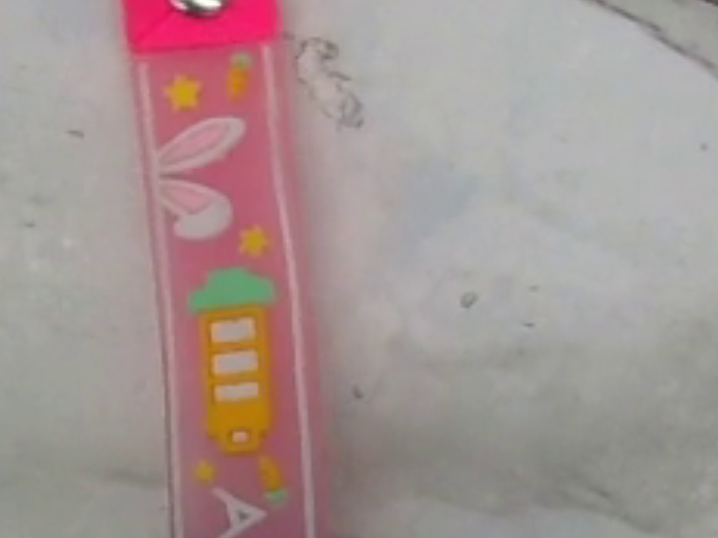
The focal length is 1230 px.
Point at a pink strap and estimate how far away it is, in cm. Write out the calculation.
Pixel: (250, 502)
Edge pixels: (157, 291), (303, 280)
Span in the image = sqrt((303 - 157)^2 + (291 - 280)^2) = 146 px
Actual span ≈ 1.7 cm
Distance = focal length * actual span / span in the image = 1230 * 1.7 / 146 = 14.3 cm
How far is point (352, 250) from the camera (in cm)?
15.3
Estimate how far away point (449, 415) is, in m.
0.15
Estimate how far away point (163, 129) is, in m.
0.14
